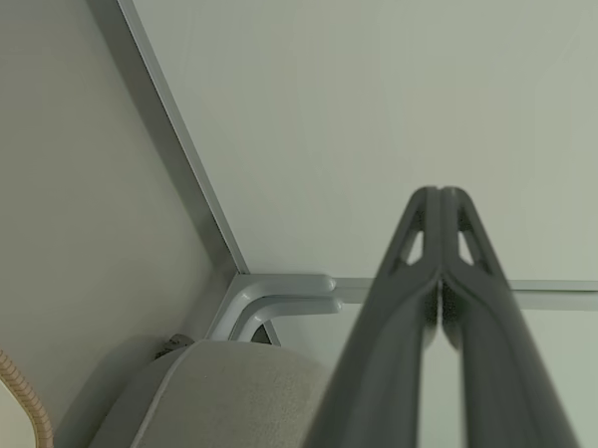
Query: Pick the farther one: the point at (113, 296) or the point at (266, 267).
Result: the point at (266, 267)
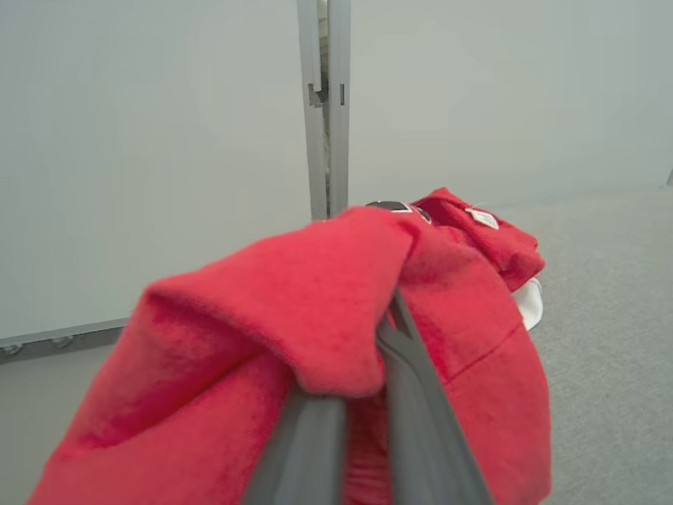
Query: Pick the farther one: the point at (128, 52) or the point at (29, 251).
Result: the point at (29, 251)
